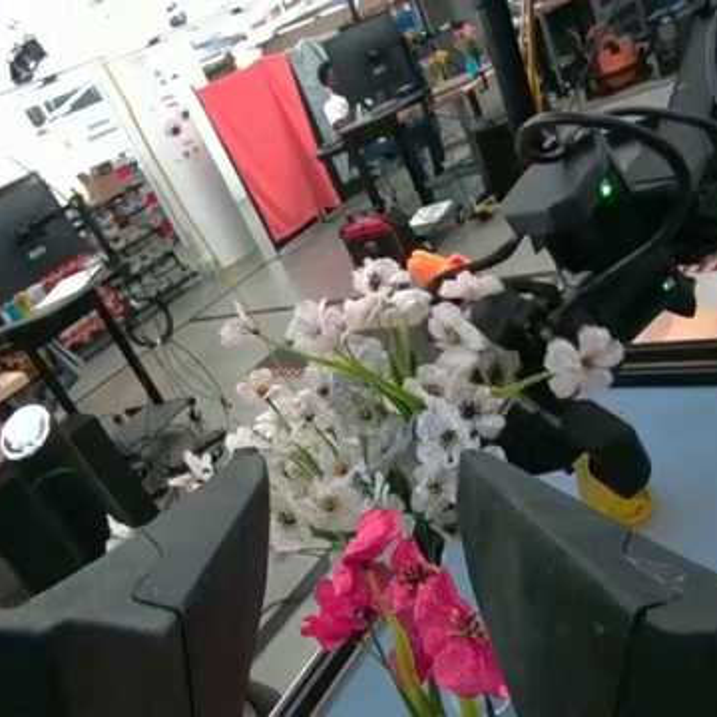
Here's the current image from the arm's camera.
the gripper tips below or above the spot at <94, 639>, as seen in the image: above
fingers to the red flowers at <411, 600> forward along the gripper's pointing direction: 8 cm
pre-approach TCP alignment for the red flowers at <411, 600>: 2 cm to the right, 9 cm down
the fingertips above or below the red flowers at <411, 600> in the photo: above
